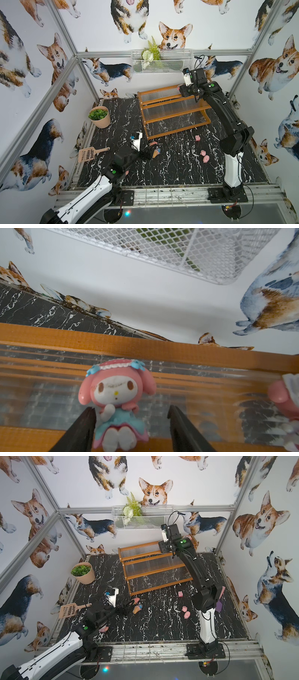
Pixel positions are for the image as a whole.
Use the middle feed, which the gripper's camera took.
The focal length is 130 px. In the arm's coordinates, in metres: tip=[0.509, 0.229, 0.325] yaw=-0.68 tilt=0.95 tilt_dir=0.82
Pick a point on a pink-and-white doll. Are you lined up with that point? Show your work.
Pink-and-white doll: at (116, 394)
Going straight down, the gripper lands at: (133, 412)
Error right in the image ≈ -0.013 m
Error up in the image ≈ 0.010 m
Image right, in the arm's axes = (cos(yaw), sin(yaw)) = (cos(-0.68), sin(-0.68)) = (0.778, -0.629)
Image up, in the arm's axes = (-sin(yaw), cos(yaw)) = (0.629, 0.778)
Move = error right * image right + error up * image up = -0.013 * (0.778, -0.629) + 0.010 * (0.629, 0.778) = (-0.004, 0.016) m
New position = tip + move = (0.509, 0.229) + (-0.004, 0.016) = (0.505, 0.245) m
Distance to move = sqrt((-0.004)^2 + 0.016^2) = 0.016 m
Lined up (within 0.02 m)? 0.016 < 0.02, so yes
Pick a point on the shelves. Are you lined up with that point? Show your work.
Shelves: at (133, 346)
Going straight down, the gripper lands at: (133, 412)
Error right in the image ≈ 0.001 m
Error up in the image ≈ 0.059 m
Image right, in the arm's axes = (cos(yaw), sin(yaw)) = (cos(-0.68), sin(-0.68)) = (0.778, -0.629)
Image up, in the arm's axes = (-sin(yaw), cos(yaw)) = (0.629, 0.778)
Move = error right * image right + error up * image up = 0.001 * (0.778, -0.629) + 0.059 * (0.629, 0.778) = (0.038, 0.045) m
New position = tip + move = (0.509, 0.229) + (0.038, 0.045) = (0.547, 0.274) m
Distance to move = sqrt(0.038^2 + 0.045^2) = 0.059 m
Lined up (within 0.02 m)? 0.059 >= 0.02, so no
